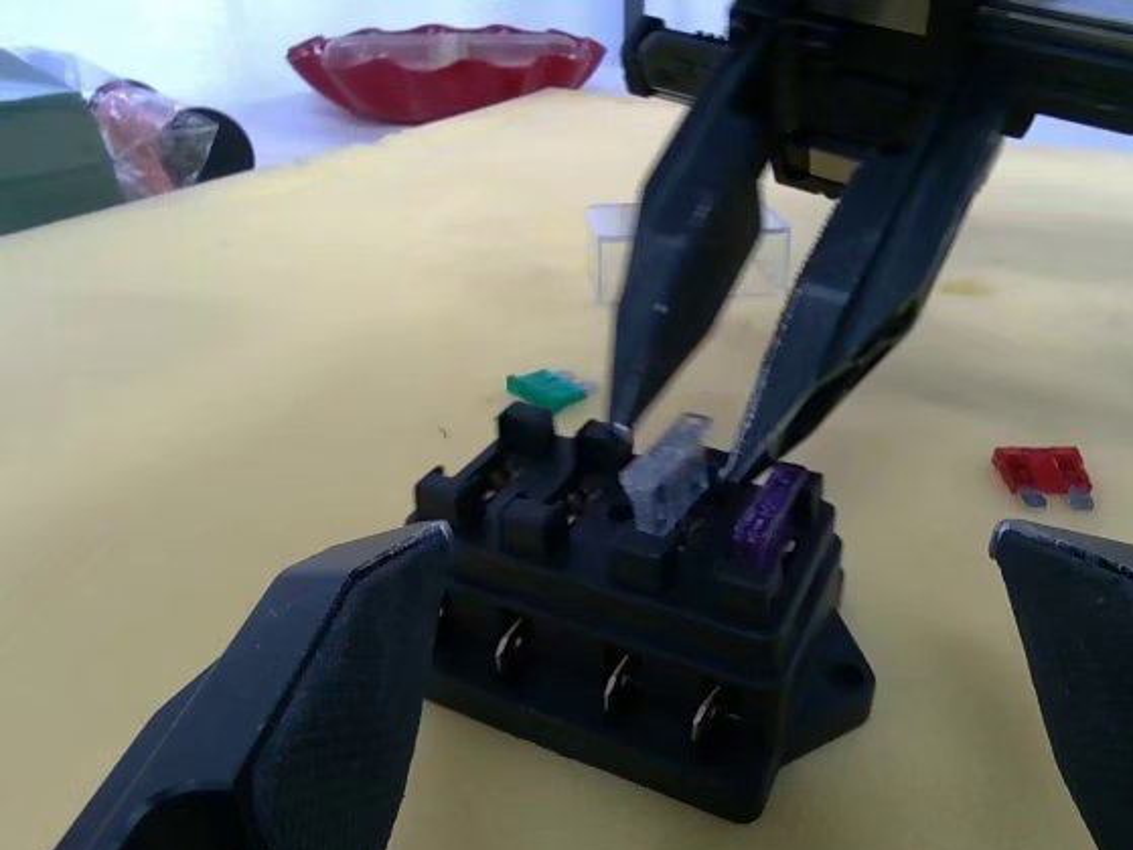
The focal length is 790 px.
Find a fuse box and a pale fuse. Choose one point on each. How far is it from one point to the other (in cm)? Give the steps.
Fuse box: pixel (643, 615), depth ≈ 11.8 cm
Pale fuse: pixel (665, 473), depth ≈ 12.1 cm
Gap in the image plane ≈ 2.1 cm
Depth gap = 12.1 − 11.8 = 0.3 cm
Distance = √(gap in the image plane² + depth gap²) = √(2.1² + 0.3²) = 2.1 cm
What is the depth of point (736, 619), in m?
0.11
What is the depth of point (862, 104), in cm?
13.9
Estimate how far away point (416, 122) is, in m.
0.64
